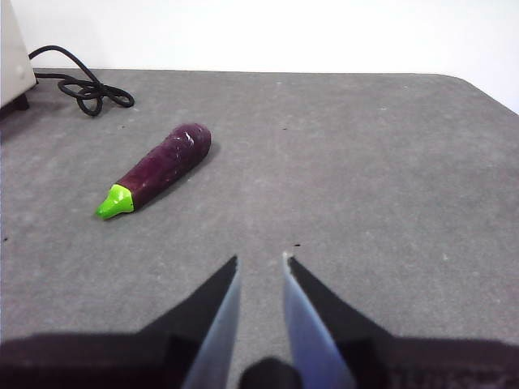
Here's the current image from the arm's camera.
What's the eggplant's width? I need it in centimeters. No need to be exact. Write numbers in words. Four centimetres.
